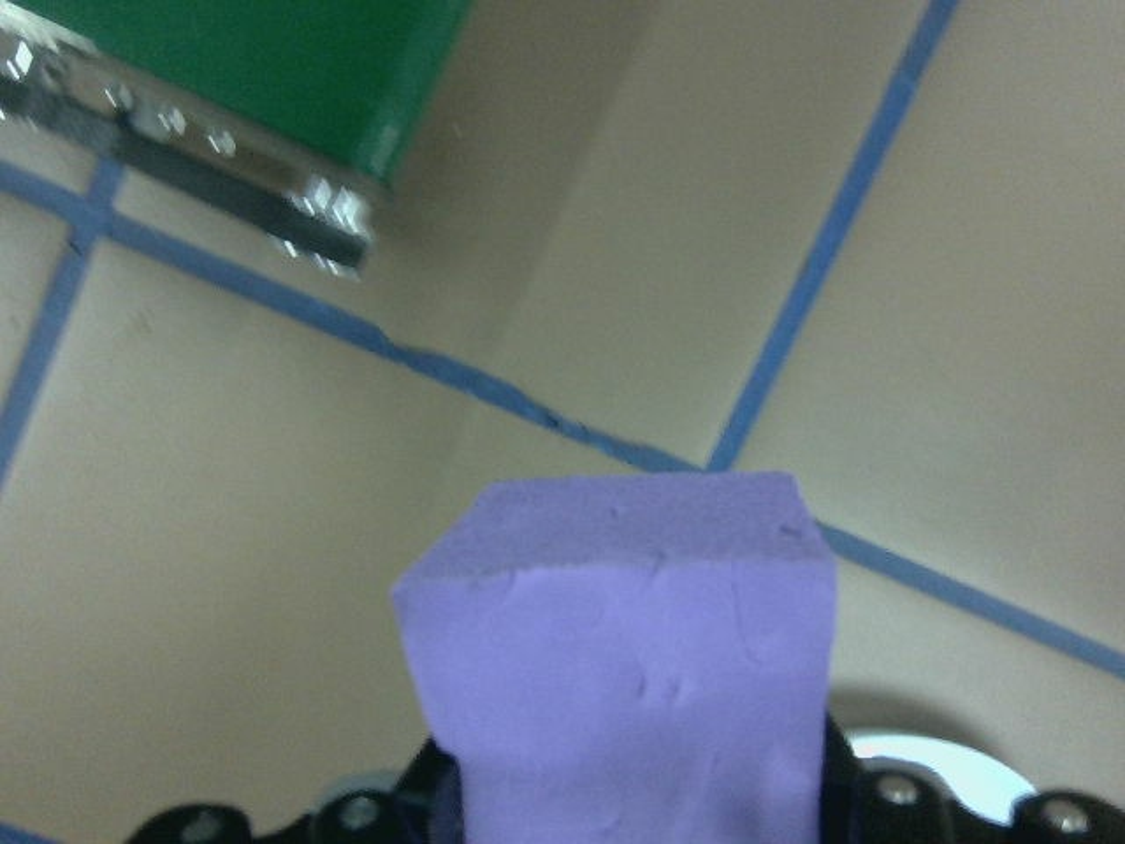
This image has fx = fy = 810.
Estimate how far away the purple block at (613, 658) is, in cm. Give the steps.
Physical size ≈ 6.0 cm
Edge pixels: (406, 658), (830, 658)
Size in pixels = 830 - 406 = 424 px
Distance = focal length × physical size / size in pixels = 810 × 6.0 / 424 = 11.5 cm
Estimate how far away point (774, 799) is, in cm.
12.0
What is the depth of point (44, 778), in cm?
31.3
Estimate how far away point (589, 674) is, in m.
0.117
